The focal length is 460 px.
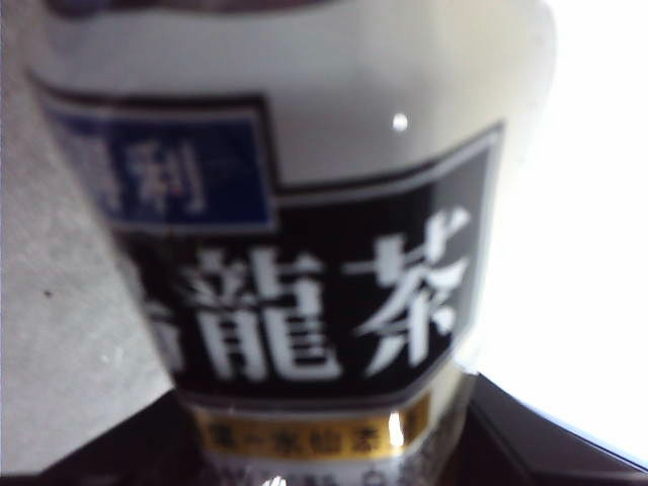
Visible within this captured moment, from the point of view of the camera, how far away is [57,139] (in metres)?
0.113

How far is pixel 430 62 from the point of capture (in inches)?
2.77

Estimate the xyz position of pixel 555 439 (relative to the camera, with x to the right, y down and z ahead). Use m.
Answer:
(0.036, 0.032, 0.074)

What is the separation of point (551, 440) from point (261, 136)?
0.218 ft

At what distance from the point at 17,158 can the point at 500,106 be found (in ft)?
0.676

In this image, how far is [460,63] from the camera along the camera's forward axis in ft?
0.267

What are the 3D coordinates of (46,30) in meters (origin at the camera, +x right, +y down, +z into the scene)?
(-0.057, -0.042, 0.091)

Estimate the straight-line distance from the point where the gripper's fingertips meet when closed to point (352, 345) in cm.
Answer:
7.0

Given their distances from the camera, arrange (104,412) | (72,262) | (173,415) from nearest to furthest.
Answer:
(173,415) → (72,262) → (104,412)

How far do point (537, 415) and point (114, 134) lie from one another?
0.095 m

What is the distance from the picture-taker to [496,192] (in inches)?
5.45

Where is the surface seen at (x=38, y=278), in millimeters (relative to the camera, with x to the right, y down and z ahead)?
(-156, 20, 244)

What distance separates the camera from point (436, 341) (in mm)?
213

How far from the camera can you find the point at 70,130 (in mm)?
101

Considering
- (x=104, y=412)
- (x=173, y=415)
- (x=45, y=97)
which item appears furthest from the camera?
(x=104, y=412)

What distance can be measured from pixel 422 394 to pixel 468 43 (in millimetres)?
68

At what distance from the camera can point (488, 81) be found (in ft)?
0.322

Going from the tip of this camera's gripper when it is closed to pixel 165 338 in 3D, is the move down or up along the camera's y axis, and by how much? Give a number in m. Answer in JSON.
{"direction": "up", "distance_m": 0.017}

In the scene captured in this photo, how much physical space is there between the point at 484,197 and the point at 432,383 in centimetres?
5.5

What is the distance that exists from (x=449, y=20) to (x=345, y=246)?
0.050m

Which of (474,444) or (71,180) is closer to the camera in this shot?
(474,444)

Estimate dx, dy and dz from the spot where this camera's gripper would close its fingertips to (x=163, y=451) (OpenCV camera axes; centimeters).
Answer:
(-2.8, 0.4, -5.0)

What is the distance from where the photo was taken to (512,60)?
12.1 centimetres

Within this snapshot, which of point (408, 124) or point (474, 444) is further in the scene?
point (474, 444)

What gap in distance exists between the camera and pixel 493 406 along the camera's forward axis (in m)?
0.084

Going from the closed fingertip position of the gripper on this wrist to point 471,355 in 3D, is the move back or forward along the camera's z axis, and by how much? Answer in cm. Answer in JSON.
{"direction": "forward", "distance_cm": 9.4}
